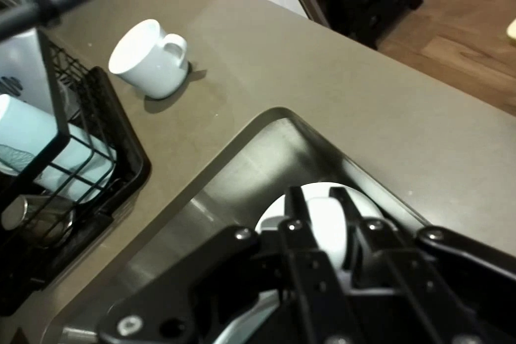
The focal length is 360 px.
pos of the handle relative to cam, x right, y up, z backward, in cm (-9.7, 16.9, -45.0)
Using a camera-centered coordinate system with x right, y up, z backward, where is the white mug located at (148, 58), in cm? (-13.0, 15.1, -45.4)
